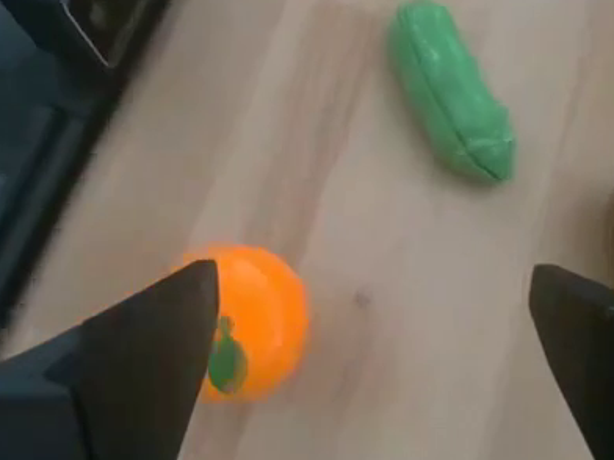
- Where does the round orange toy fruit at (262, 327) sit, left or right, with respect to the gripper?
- left
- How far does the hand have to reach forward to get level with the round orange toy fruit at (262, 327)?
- 4.0 centimeters
